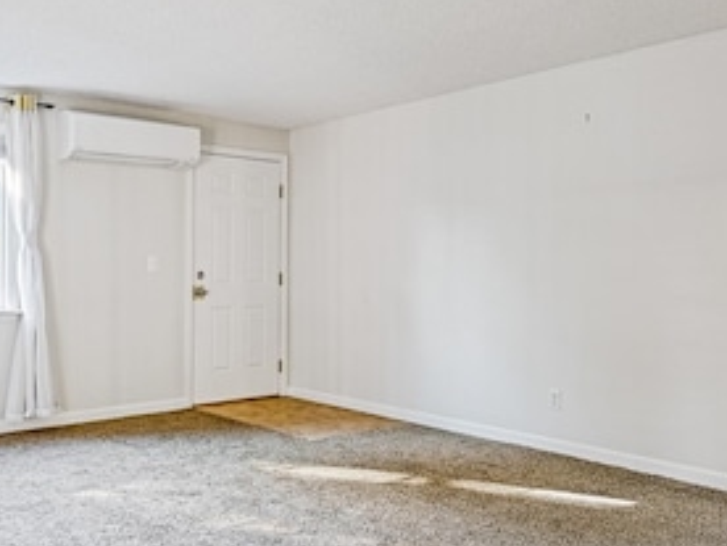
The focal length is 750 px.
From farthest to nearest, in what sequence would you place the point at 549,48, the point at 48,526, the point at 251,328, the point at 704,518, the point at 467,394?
1. the point at 251,328
2. the point at 467,394
3. the point at 549,48
4. the point at 704,518
5. the point at 48,526

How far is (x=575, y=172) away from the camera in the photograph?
4969 mm

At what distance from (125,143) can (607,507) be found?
12.4 feet

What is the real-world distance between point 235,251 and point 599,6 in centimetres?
346

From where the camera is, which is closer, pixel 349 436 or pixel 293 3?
pixel 293 3

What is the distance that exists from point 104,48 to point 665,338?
139 inches

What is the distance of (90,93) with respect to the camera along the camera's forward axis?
512 centimetres

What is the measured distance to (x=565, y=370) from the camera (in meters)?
5.01

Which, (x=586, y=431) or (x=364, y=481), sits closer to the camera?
(x=364, y=481)

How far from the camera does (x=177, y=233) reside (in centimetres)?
591

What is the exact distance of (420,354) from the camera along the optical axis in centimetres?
578

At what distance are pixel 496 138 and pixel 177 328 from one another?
2.78m

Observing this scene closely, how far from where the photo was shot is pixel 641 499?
412 cm

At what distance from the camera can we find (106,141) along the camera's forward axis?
517 cm

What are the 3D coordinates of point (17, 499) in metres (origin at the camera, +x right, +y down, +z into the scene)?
(-1.72, 1.13, 3.48)

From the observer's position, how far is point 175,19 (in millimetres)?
3649

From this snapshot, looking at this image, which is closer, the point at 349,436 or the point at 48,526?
the point at 48,526

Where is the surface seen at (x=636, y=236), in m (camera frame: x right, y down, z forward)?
(1.49, -0.21, 4.73)

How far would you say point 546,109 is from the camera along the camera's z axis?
5.08 metres

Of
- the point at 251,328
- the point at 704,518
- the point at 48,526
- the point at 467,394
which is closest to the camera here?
the point at 48,526

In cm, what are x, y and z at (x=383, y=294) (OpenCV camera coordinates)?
(10, 17, 602)

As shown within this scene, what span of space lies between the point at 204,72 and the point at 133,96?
873mm

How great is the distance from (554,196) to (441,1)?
179cm
